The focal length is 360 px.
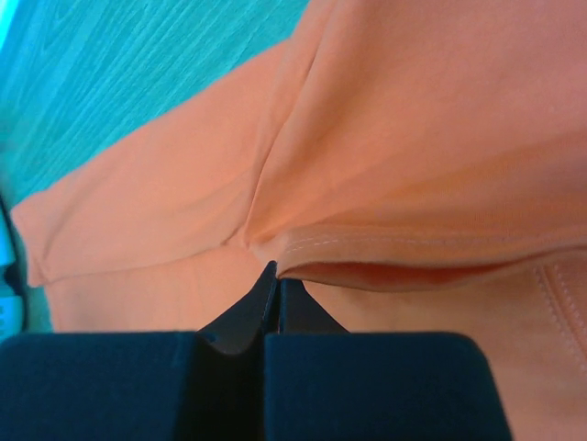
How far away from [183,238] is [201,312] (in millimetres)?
56

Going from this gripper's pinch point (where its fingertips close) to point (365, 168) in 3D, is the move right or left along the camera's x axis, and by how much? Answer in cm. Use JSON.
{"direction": "right", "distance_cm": 3.9}

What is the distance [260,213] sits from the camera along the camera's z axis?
20.0 centimetres

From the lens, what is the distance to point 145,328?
31.9 centimetres

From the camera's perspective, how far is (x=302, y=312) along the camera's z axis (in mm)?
92

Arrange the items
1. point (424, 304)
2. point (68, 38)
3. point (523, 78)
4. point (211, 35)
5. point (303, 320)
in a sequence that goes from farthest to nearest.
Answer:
point (68, 38) → point (211, 35) → point (424, 304) → point (523, 78) → point (303, 320)

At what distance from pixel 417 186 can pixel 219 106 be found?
0.421 feet

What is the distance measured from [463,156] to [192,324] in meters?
0.222

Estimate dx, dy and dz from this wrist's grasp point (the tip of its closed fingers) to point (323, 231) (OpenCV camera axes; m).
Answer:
(0.019, -0.016, 0.021)

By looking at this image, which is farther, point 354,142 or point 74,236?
point 74,236

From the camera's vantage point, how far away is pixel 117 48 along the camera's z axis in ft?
0.891

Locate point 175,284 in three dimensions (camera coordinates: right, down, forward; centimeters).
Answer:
(-9.3, 4.8, 27.7)

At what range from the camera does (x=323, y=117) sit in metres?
0.168

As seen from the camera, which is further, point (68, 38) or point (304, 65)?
point (68, 38)

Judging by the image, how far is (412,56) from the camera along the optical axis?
0.479 feet

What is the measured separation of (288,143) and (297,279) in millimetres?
79

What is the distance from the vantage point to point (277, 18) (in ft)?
0.598

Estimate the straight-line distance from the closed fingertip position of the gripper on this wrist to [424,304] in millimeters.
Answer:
69

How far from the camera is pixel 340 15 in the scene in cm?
14.6

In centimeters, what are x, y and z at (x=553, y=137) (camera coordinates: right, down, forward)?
(9.0, -3.0, 12.4)

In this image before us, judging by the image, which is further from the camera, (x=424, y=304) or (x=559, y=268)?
(x=424, y=304)

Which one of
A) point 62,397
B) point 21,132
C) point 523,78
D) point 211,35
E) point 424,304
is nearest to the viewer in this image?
point 62,397

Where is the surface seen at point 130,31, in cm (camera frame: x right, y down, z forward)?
(-12.0, -13.8, 25.8)

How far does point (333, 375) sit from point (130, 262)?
1.034ft

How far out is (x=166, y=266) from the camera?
28.1cm

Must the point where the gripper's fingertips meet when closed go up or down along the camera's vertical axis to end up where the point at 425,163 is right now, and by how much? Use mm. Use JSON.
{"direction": "up", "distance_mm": 45}

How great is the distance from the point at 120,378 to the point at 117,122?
303 mm
